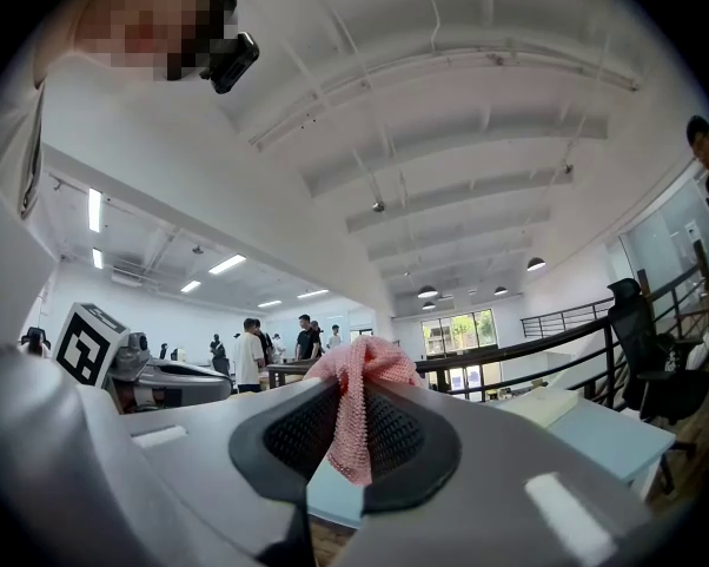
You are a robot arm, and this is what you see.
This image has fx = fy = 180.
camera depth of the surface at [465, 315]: 671 centimetres.
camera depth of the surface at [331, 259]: 335 centimetres.
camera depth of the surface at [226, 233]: 141 centimetres.
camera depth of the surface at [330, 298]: 676 centimetres.
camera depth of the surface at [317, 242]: 296 centimetres.
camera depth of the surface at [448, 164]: 274 centimetres.
